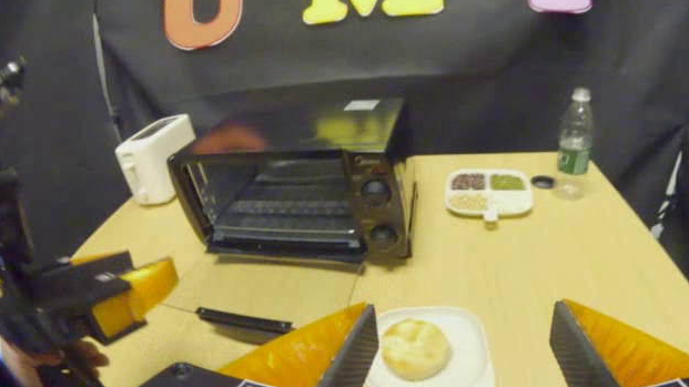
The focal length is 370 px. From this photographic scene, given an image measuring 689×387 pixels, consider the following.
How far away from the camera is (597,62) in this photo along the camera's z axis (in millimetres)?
664

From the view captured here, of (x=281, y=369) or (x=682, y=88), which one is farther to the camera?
(x=682, y=88)

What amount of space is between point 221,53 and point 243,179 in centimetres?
48.0

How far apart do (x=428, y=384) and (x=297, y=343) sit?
27.3cm

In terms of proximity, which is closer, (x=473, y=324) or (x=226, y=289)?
(x=473, y=324)

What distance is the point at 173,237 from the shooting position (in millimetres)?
644

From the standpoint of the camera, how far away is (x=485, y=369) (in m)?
0.311

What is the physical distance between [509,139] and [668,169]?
1.777 ft

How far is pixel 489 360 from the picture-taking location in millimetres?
316

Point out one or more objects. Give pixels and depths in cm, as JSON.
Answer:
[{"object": "bread roll", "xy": [414, 347], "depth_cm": 33.3}]

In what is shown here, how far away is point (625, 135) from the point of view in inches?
28.53

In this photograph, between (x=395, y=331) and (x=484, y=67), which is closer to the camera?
(x=395, y=331)

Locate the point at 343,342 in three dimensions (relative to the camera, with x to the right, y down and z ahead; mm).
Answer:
(-4, 61, 121)

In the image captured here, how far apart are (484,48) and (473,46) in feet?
0.092

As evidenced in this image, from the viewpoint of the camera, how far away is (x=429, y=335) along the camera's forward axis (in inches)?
13.57

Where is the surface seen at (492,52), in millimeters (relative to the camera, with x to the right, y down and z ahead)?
(336, -389, 738)

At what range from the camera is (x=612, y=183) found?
2.639 ft

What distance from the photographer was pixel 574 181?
0.516 meters
